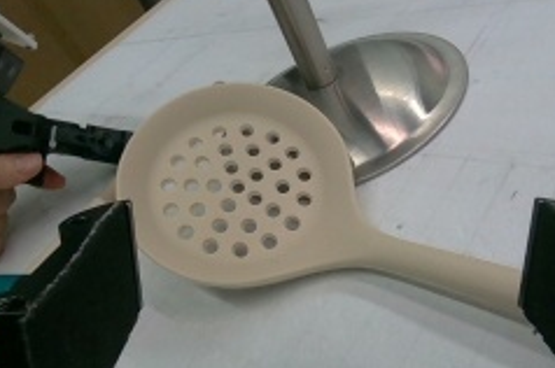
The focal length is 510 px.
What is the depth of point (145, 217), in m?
0.215
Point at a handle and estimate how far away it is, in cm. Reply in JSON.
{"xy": [481, 282], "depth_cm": 15.8}
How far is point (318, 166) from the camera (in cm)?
22.7
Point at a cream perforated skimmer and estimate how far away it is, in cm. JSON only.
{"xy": [234, 175], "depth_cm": 22.9}
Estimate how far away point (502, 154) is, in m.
0.205
